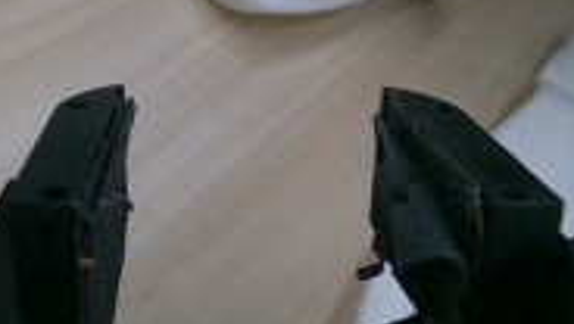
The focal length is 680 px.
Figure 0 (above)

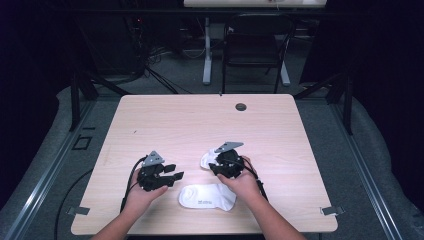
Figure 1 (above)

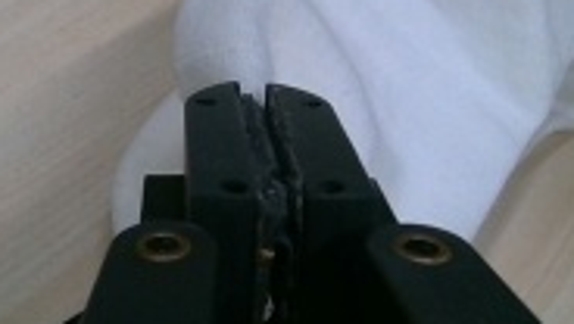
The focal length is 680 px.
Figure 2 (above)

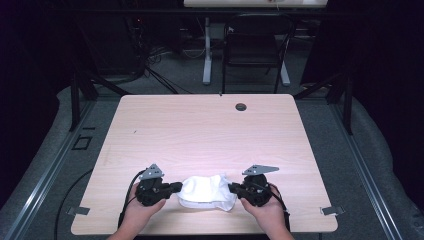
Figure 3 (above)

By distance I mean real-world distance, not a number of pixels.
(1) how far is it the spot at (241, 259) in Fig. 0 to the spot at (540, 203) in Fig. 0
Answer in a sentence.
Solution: A string stretched from the spot at (241, 259) in Fig. 0 to the spot at (540, 203) in Fig. 0 would measure 3.9 inches.
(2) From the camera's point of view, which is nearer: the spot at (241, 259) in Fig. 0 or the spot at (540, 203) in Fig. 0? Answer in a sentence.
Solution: Checking the spot at (241, 259) in Fig. 0 against the spot at (540, 203) in Fig. 0, the one with less depth is the spot at (540, 203) in Fig. 0.
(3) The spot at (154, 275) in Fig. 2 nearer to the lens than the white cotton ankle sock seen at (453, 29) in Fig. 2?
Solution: Yes.
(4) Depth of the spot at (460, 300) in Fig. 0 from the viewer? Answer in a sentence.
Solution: The image puts the spot at (460, 300) in Fig. 0 at a depth of 3.0 inches.
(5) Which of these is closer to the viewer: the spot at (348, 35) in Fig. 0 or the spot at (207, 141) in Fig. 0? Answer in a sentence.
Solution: Of the spot at (348, 35) in Fig. 0 and the spot at (207, 141) in Fig. 0, the one in front from the camera's view is the spot at (207, 141) in Fig. 0.
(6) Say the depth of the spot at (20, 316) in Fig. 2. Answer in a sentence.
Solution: Judging by eye, the spot at (20, 316) in Fig. 2 is 5.6 inches from the camera.
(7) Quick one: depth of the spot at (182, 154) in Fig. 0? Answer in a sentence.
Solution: Seen from the camera, the spot at (182, 154) in Fig. 0 lies at a depth of 6.8 inches.
